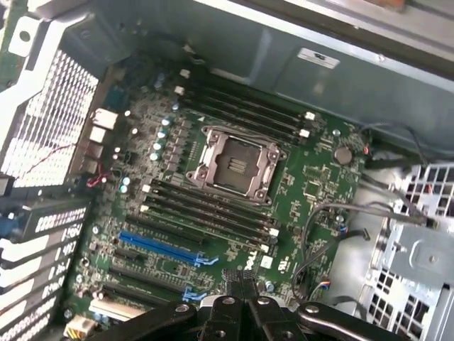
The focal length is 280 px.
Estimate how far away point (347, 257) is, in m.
0.34
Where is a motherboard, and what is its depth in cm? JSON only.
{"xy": [223, 166], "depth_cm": 32.2}
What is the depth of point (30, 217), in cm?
21.1
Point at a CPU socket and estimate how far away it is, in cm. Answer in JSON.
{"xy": [237, 165], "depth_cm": 32.3}
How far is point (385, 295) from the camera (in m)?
0.31
